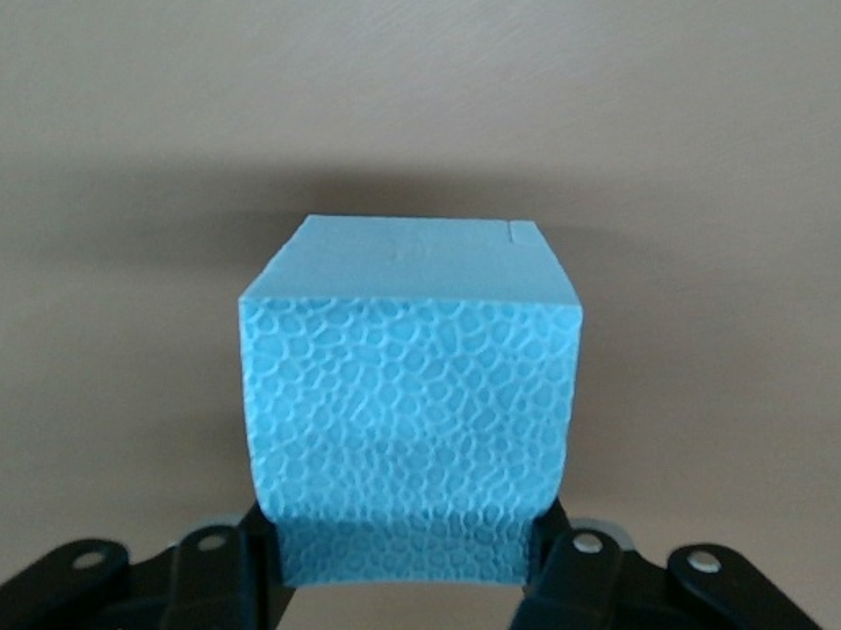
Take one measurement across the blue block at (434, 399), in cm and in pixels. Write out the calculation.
Real size ≈ 6.1 cm
Opposite edges: (246, 401), (572, 398)
Size in the image = √((572 - 246)² + (401 - 398)²) = 326 px
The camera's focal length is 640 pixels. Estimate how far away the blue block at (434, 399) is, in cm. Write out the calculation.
Distance from the camera = focal length · real size / size in the image = 640 · 6.1 / 326 = 12.0 cm
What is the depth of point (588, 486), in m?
0.215
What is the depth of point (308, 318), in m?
0.113
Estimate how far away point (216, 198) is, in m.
0.182
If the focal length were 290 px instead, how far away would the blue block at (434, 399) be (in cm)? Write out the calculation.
Distance from the camera = focal length · real size / size in the image = 290 · 6.1 / 326 = 5.4 cm
